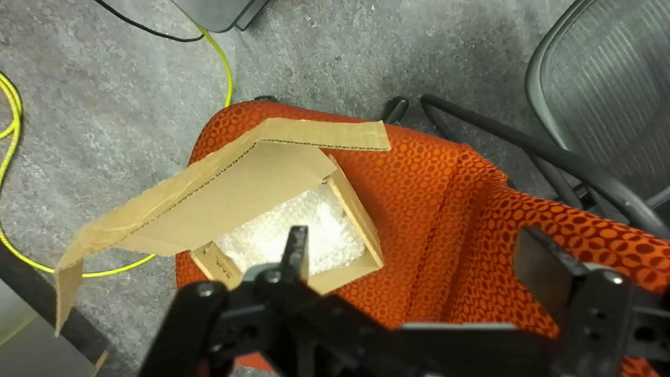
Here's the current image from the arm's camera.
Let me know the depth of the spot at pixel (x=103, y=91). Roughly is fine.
about 101 cm
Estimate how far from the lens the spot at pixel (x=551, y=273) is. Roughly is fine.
about 13 cm
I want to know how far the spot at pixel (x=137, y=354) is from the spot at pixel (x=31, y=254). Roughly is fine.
about 46 cm
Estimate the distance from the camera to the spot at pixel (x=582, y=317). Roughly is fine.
about 9 cm
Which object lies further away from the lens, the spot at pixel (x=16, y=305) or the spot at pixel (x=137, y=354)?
the spot at pixel (x=137, y=354)
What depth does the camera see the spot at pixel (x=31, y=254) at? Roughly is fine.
about 114 cm
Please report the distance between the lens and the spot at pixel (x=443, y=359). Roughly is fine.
about 8 cm
